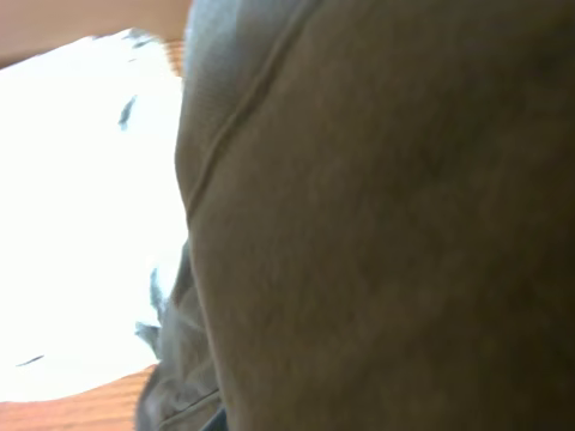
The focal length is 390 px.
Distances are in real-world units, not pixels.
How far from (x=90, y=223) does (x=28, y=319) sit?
3.41 inches

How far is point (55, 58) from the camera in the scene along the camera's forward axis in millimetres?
358

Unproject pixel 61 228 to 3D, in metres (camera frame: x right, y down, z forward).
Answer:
(-0.177, 0.010, 0.317)

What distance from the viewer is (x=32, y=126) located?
0.314 m

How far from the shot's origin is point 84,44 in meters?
0.352

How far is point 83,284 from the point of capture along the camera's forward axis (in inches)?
12.19

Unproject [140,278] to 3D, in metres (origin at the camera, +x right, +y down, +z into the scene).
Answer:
(-0.111, 0.048, 0.305)

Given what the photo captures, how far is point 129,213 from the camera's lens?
31.6 cm

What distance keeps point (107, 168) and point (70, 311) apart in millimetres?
114

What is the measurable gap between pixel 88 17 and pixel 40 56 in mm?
73

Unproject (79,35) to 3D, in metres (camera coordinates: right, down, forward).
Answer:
(-0.177, -0.155, 0.344)

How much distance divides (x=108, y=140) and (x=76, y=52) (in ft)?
0.348

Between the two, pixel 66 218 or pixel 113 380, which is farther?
pixel 113 380

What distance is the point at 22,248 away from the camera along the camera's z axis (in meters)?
0.316

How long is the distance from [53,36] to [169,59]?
0.304ft

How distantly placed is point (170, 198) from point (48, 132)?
106 millimetres

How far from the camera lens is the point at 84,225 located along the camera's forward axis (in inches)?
12.50

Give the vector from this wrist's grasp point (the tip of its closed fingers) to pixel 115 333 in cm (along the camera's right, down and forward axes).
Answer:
(-13.6, 5.6, 20.9)

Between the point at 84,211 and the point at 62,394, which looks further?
the point at 62,394

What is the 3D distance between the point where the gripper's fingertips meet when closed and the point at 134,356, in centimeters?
28.5

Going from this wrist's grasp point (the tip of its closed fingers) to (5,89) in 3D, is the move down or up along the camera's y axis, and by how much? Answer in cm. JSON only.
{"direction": "up", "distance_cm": 13.2}

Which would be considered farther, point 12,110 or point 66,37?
point 66,37

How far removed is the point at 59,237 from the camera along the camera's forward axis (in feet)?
1.038

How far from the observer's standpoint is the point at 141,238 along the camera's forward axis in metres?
0.312
